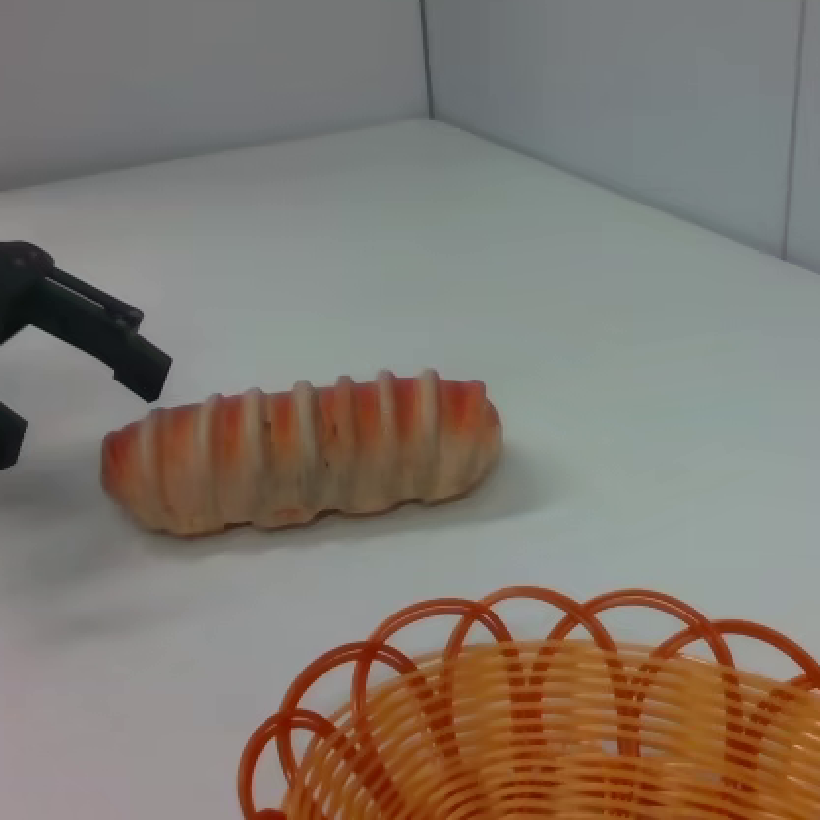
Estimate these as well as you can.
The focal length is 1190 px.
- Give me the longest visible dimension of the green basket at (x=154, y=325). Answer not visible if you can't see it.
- not visible
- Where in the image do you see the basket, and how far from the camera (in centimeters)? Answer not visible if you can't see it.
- (x=537, y=736), 30.6 centimeters
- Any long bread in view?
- Yes
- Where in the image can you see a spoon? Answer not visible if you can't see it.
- not visible
